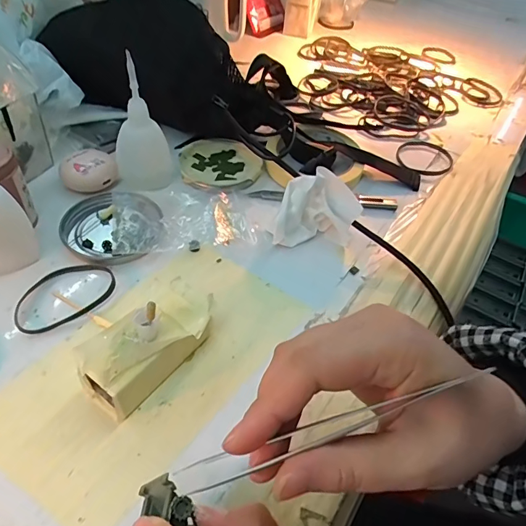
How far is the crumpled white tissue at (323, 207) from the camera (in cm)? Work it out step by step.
Edge pixels: (279, 209), (363, 209)
True size ≈ 6.9 cm
Size in the image = 363 - 279 = 84 px
Focal length ≈ 430 px
Distance from the camera = focal length × true size / size in the image = 430 × 6.9 / 84 = 35.3 cm
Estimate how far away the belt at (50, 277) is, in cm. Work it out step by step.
Edge pixels: (13, 320), (111, 271)
True size ≈ 7.9 cm
Size in the image = √((111 - 13)² + (320 - 271)²) = 110 px
Distance from the camera = focal length × true size / size in the image = 430 × 7.9 / 110 = 30.9 cm
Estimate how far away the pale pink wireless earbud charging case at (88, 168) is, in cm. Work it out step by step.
Edge pixels: (58, 171), (118, 171)
True size ≈ 5.3 cm
Size in the image = 118 - 58 = 60 px
Distance from the camera = focal length × true size / size in the image = 430 × 5.3 / 60 = 38.0 cm
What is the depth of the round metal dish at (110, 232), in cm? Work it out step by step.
Edge pixels: (58, 228), (163, 228)
True size ≈ 8.5 cm
Size in the image = 163 - 58 = 105 px
Distance from the camera = focal length × true size / size in the image = 430 × 8.5 / 105 = 34.8 cm
